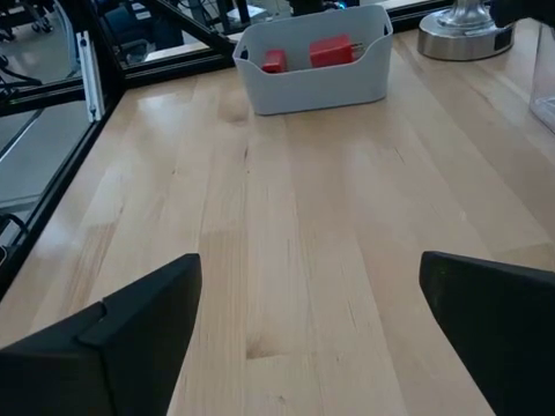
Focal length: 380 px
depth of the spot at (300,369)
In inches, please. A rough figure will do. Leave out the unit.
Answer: 10
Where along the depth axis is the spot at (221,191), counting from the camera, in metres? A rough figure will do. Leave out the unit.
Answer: 0.40
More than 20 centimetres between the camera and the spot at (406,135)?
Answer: yes
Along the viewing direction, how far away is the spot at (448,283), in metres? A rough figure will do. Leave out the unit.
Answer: 0.09
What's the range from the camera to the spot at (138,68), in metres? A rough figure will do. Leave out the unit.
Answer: 0.70
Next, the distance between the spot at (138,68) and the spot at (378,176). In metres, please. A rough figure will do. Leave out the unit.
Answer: 0.54
